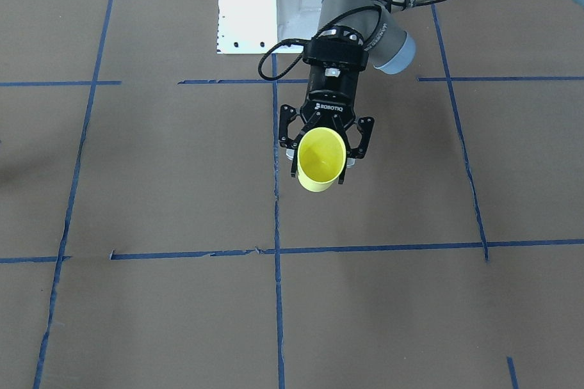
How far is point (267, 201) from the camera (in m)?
0.875
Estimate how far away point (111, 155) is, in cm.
90.2
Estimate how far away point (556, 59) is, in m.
1.064
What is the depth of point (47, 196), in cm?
85.6
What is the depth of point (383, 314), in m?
0.796
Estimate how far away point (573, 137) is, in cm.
97.3
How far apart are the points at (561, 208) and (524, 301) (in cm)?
21.9
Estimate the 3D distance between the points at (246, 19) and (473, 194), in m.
0.656
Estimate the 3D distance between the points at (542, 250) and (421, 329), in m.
0.293
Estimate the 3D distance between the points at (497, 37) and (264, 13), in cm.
56.7
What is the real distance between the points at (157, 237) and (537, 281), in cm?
72.4
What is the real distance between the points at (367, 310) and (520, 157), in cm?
47.4
